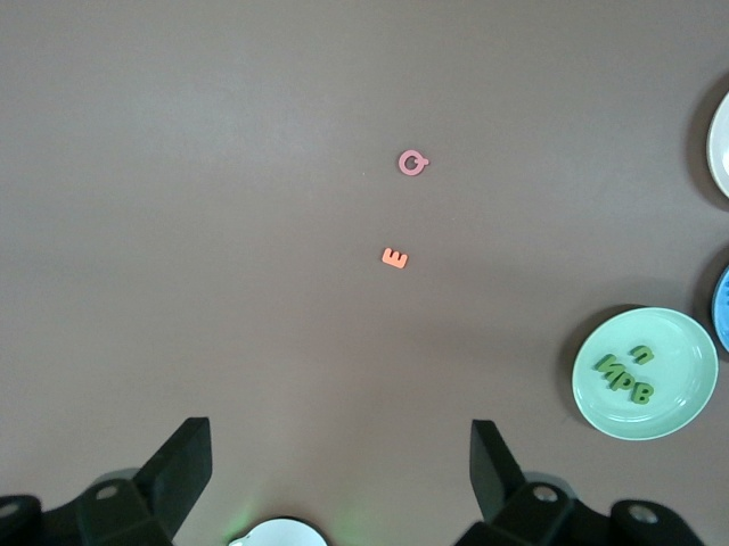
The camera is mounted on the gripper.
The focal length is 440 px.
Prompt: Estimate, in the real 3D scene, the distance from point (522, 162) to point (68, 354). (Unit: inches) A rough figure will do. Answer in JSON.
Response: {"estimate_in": 28}

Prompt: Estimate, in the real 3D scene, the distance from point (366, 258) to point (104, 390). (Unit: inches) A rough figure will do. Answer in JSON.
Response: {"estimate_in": 18}

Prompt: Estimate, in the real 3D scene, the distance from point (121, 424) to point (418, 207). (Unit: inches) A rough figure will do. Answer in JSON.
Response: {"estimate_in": 22}

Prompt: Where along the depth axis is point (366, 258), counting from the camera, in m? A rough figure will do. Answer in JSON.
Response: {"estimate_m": 0.62}

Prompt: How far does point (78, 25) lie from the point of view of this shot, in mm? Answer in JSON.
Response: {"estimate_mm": 570}

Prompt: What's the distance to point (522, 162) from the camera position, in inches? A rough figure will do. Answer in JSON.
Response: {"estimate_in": 23}

